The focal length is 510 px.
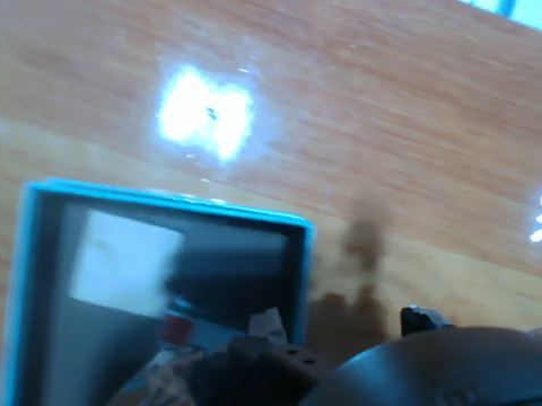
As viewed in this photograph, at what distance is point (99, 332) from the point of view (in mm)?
314

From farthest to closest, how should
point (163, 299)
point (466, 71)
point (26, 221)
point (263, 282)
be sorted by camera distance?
1. point (466, 71)
2. point (263, 282)
3. point (163, 299)
4. point (26, 221)

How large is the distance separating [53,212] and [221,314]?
112 mm

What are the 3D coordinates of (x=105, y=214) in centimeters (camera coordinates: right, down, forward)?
(-8.8, 0.6, 27.0)

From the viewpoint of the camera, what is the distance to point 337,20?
0.340 m

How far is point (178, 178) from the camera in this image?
0.330 metres

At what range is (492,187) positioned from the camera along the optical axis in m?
0.357

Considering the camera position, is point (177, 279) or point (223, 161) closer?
point (177, 279)

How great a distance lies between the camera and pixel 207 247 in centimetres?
28.5

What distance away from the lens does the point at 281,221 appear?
27.3cm

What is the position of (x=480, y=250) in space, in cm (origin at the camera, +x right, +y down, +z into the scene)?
(14.3, 3.3, 35.7)

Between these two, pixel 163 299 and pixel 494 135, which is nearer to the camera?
pixel 163 299

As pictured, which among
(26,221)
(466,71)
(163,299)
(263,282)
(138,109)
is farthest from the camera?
(466,71)

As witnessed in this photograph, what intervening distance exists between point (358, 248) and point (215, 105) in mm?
135

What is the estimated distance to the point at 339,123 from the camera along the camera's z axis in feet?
1.123

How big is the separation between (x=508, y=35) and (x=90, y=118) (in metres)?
0.284

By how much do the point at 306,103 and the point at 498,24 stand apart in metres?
0.142

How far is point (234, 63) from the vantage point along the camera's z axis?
332 millimetres

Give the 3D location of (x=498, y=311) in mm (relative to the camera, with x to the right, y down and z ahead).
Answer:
(157, 75, 360)

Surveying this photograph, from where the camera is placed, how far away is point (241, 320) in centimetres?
29.1

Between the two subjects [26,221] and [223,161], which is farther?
[223,161]

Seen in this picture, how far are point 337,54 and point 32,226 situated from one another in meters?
0.215

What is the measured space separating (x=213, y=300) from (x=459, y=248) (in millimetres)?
176
